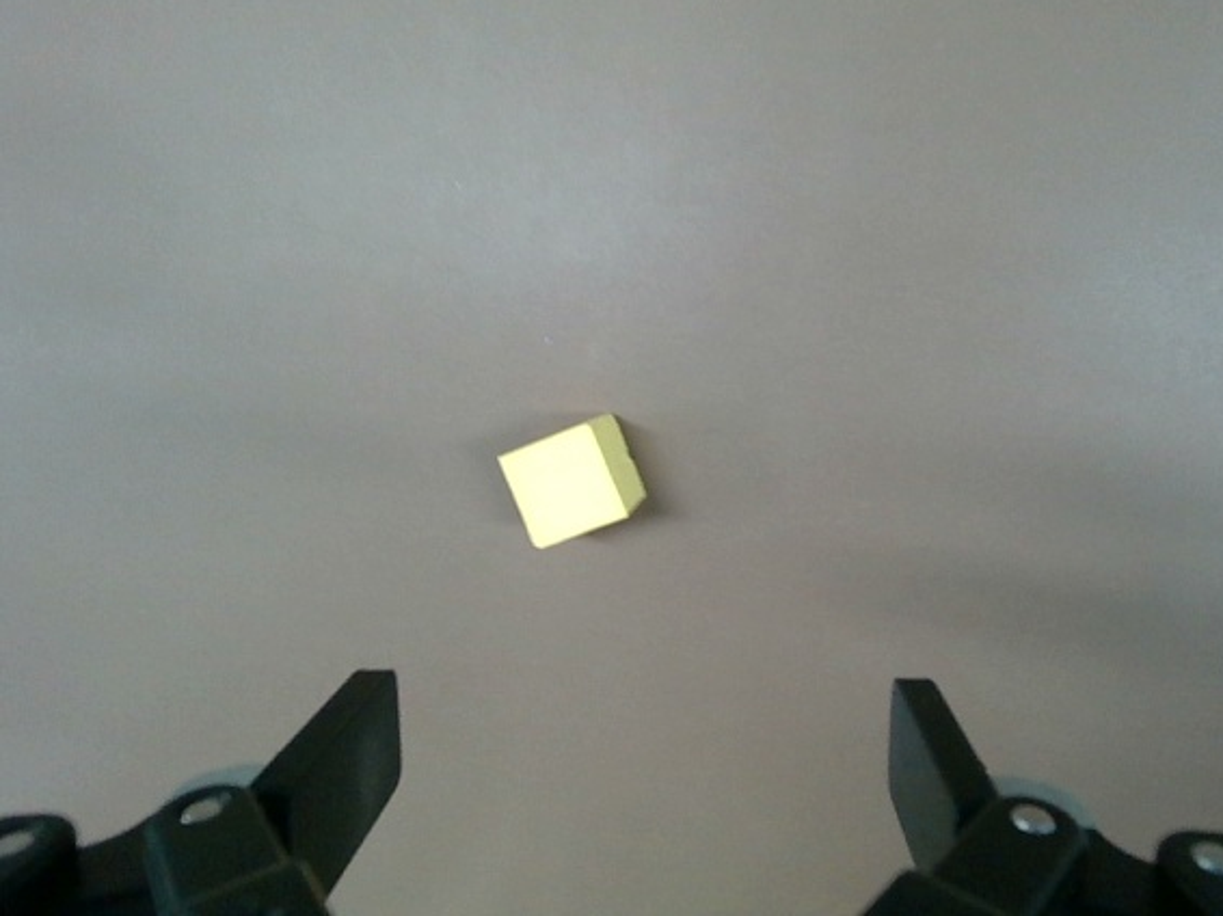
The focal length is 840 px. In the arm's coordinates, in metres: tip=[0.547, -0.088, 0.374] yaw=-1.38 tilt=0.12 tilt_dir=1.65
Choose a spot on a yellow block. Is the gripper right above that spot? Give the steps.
Yellow block: pixel (573, 482)
Where the gripper would land: (755, 459)
Offset right in the image ~ -0.102 m
Offset up in the image ~ -0.006 m
Image right, in the arm's axes = (cos(yaw), sin(yaw)) = (cos(-1.38), sin(-1.38)) = (0.190, -0.982)
Image up, in the arm's axes = (-sin(yaw), cos(yaw)) = (0.982, 0.190)
Move = offset right * image right + offset up * image up = -0.102 * (0.190, -0.982) + (-0.006) * (0.982, 0.190) = (-0.025, 0.099) m
Goal = tip + move = (0.547, -0.088) + (-0.025, 0.099) = (0.522, 0.011) m
Length of the move = sqrt((-0.025)**2 + 0.099**2) = 0.102 m
Lined up (within 0.02 m)? 0.102 >= 0.02, so no
